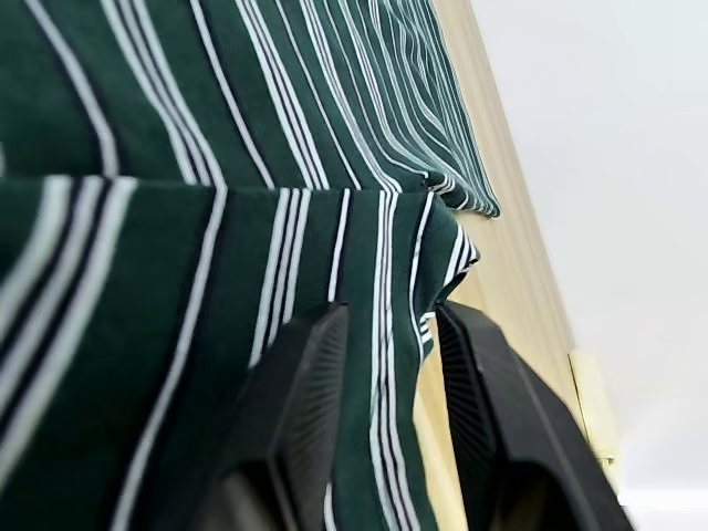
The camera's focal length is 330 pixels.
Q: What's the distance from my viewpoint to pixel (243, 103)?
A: 11.9 cm
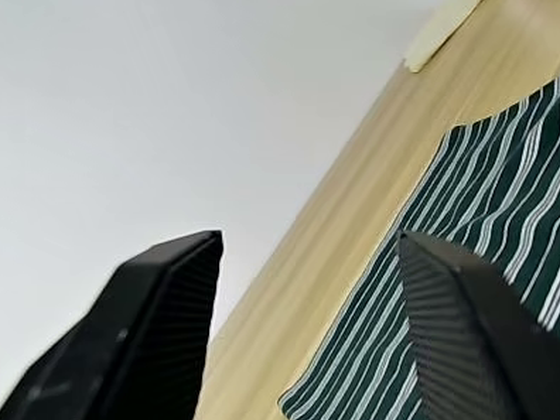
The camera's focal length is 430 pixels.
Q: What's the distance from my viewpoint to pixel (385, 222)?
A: 42.6 cm
